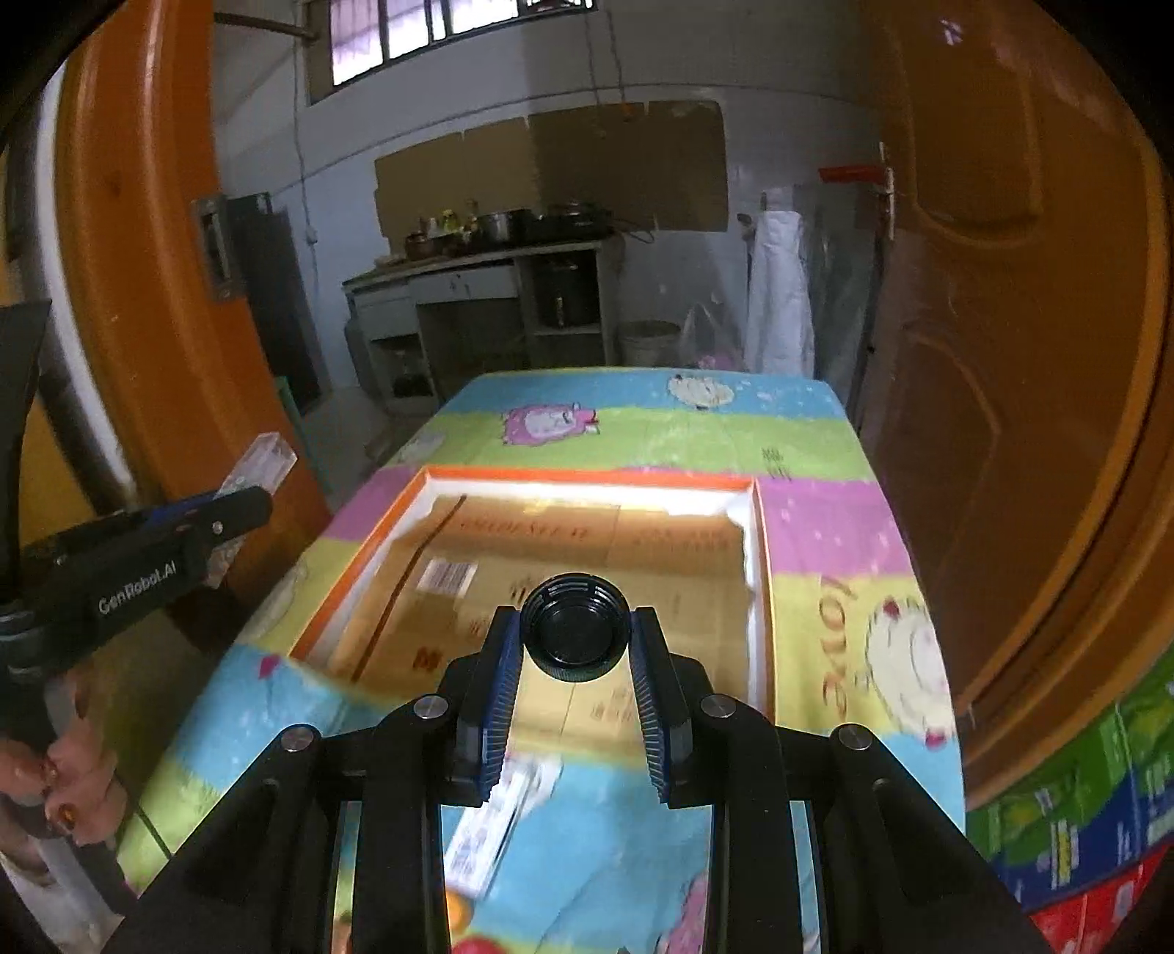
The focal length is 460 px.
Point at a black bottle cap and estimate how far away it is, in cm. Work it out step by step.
Pixel: (577, 635)
Edge pixels: (575, 572), (575, 682)
Size in pixels = 682 - 572 = 110 px
Physical size ≈ 3.1 cm
Distance from the camera = focal length × physical size / size in pixels = 460 × 3.1 / 110 = 13.0 cm
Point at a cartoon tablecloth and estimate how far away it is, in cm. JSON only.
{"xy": [830, 528], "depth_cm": 33.8}
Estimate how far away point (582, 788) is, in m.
0.20
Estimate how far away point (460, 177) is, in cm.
180.2
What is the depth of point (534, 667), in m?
0.27
